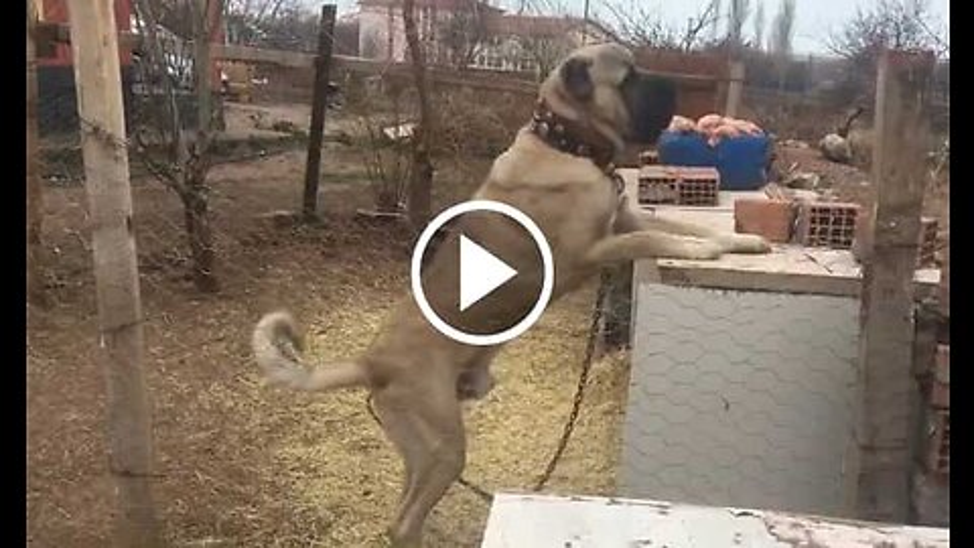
<question>Could you tell me how long the brick near (x=678, y=185) is in the real world in centimeters?</question>
<answer>~23 cm</answer>
<question>will need to grip the wooden plank near (x=891, y=291), how wide is it
[centimeters]</question>
<answer>~13 cm</answer>
<question>what length is the wooden plank near (x=891, y=291)
[centimeters]</question>
<answer>~129 cm</answer>
